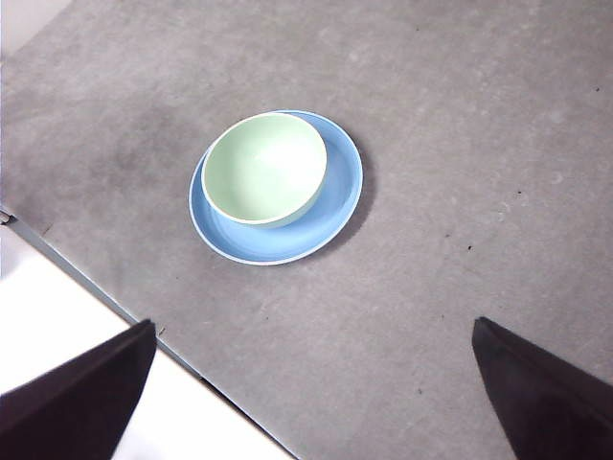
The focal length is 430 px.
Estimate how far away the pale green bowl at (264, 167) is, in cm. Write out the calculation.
True size: about 13.0 cm
Edges: (205, 158), (323, 178)
Size in pixels = sqrt((323 - 205)^2 + (178 - 158)^2) = 120 px
Distance from the camera = focal length * true size / size in pixels = 430 * 13.0 / 120 = 46.6 cm
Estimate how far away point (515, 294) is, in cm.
40.9
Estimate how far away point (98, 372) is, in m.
0.10
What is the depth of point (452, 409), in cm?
37.8
